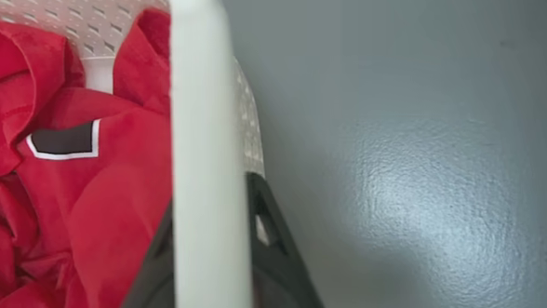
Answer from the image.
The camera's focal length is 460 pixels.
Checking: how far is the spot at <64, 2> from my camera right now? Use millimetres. 181
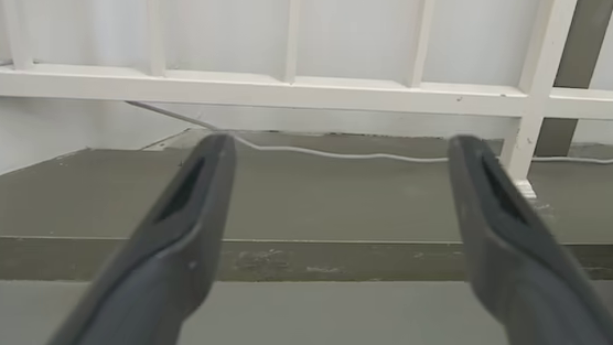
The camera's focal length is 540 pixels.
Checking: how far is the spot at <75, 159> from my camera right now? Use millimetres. 907
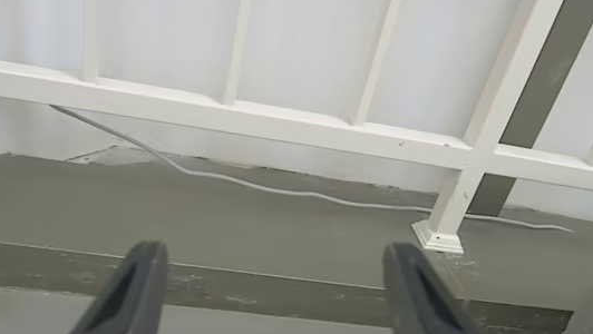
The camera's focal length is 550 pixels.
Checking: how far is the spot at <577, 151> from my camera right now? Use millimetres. 1096
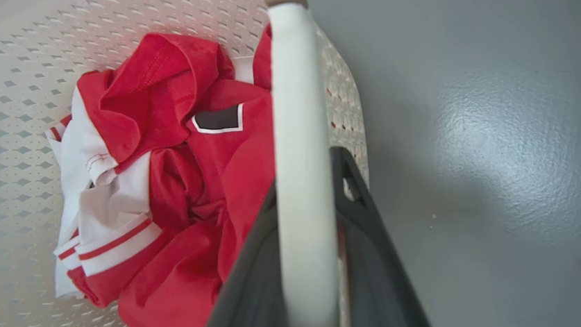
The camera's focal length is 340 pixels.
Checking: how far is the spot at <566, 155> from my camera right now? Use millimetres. 187
